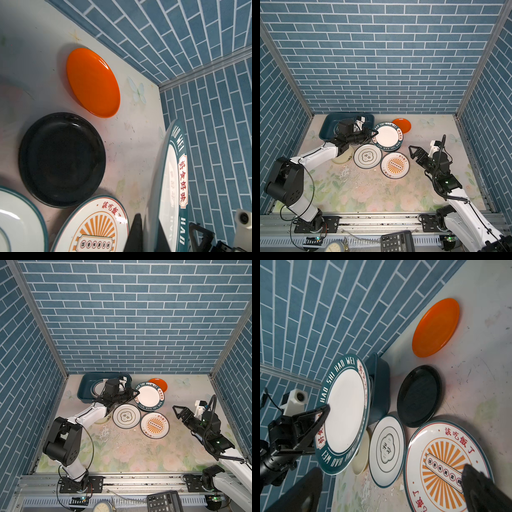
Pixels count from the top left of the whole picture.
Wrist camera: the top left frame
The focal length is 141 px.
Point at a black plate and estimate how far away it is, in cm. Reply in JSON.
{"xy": [62, 159], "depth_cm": 24.5}
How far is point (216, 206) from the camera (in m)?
0.650
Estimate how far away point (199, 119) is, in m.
0.695
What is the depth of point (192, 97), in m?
0.716
